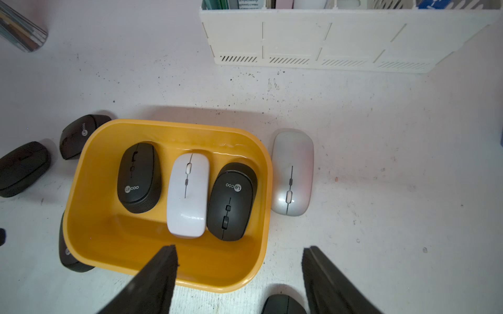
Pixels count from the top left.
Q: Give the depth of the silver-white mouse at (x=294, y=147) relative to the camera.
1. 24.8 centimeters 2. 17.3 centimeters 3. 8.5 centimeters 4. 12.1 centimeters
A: 1
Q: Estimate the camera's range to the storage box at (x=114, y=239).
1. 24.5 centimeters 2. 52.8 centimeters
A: 1
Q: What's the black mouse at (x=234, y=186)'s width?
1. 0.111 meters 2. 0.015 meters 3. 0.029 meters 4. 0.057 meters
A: 4
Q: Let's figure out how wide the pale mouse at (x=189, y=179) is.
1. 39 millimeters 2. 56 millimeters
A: 2
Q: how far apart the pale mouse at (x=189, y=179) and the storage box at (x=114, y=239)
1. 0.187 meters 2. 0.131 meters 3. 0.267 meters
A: 2
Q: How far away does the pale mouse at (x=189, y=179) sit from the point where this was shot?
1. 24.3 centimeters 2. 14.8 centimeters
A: 1
